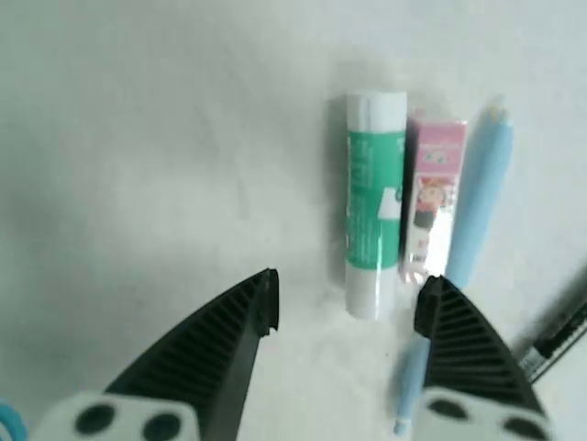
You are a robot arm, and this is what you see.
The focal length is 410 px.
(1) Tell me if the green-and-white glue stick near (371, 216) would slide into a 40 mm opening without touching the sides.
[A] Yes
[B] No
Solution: A
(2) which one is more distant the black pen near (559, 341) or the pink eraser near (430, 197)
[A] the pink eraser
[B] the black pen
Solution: B
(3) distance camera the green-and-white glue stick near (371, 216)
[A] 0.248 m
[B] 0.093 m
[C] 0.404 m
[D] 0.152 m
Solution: D
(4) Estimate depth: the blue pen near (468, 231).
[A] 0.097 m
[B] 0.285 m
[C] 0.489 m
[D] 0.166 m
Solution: D
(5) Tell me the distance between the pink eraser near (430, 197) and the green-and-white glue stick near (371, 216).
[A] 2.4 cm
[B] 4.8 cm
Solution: A
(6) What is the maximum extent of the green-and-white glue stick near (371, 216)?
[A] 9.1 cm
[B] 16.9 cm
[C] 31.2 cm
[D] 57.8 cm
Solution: A
